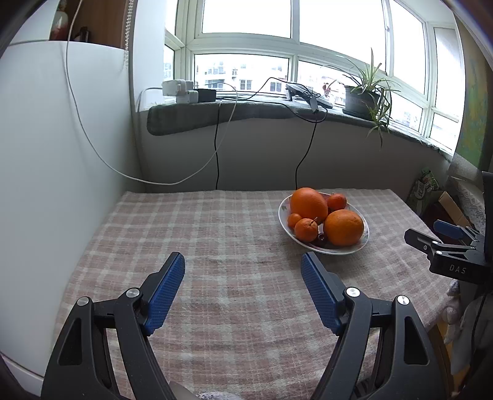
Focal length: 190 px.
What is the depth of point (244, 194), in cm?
44.1
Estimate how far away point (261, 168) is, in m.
0.554
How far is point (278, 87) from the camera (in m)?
1.124
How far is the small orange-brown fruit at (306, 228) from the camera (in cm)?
28.5
